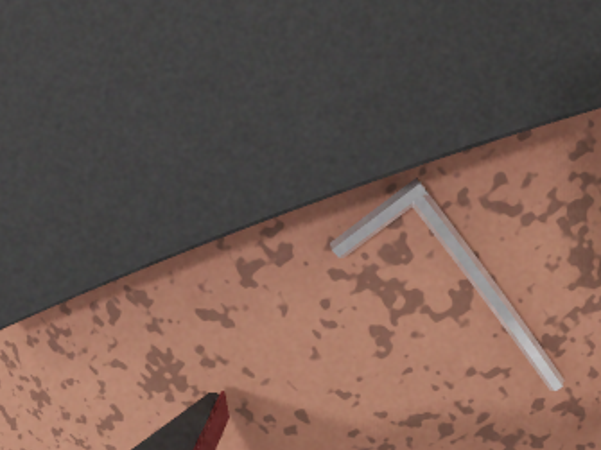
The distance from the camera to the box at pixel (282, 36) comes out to 8.1cm.
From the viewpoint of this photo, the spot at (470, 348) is 11.2cm away.
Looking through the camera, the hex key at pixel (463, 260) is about 10.3cm away.
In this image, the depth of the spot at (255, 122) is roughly 8.6cm.
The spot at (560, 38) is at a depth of 7.3cm.
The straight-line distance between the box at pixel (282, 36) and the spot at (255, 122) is 1.5cm.
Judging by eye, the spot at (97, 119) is 9.1cm from the camera.
